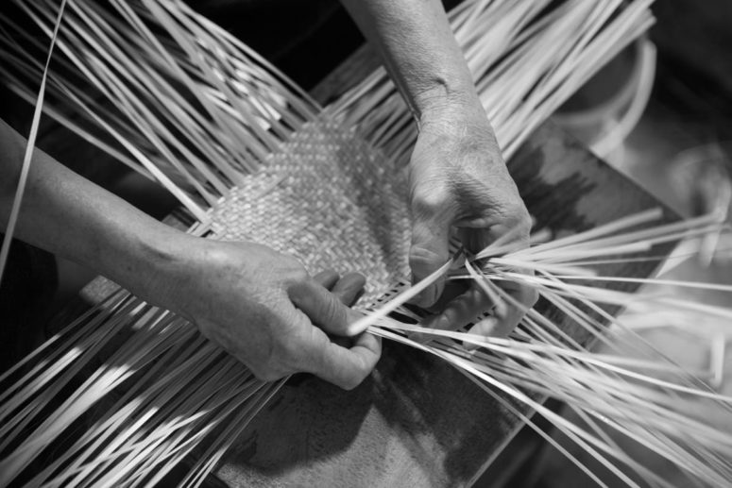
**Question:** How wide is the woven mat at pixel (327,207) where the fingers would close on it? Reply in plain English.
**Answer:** 4.5 in or so.

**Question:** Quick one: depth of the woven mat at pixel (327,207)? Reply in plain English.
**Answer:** 26.1 in.

